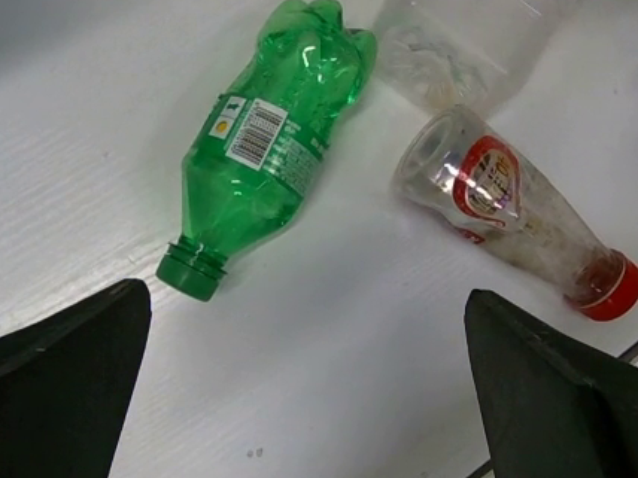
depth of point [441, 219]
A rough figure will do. 34 centimeters.
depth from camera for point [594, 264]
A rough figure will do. 32 centimeters.
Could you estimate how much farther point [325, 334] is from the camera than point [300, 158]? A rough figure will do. 5 centimeters.
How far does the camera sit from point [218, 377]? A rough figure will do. 31 centimeters.
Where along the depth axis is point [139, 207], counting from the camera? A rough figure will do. 31 centimeters.
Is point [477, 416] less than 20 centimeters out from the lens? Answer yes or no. No.
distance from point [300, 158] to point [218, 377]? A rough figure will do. 13 centimeters.
